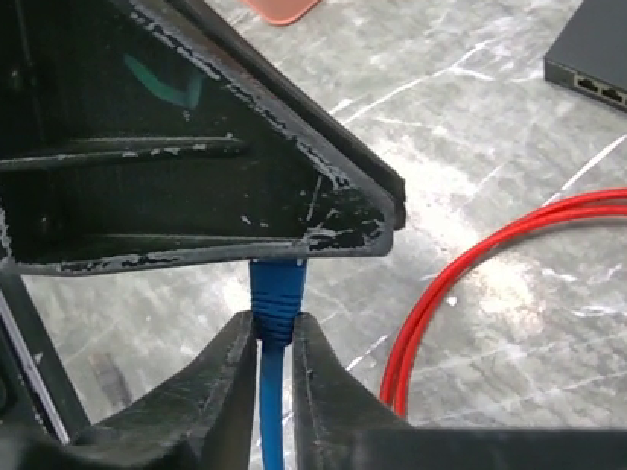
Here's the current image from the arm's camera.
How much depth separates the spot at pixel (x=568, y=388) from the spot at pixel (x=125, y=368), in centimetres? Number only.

10.6

